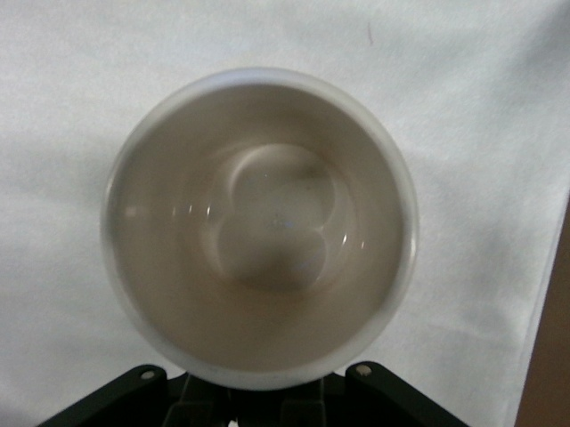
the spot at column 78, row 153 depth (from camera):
19.0 cm
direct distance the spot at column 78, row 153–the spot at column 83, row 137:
0.9 cm
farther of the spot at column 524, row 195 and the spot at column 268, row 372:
The spot at column 524, row 195
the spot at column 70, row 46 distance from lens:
18.8 cm
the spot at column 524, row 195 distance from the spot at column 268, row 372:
15.3 cm
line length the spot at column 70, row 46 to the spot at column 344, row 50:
14.9 cm
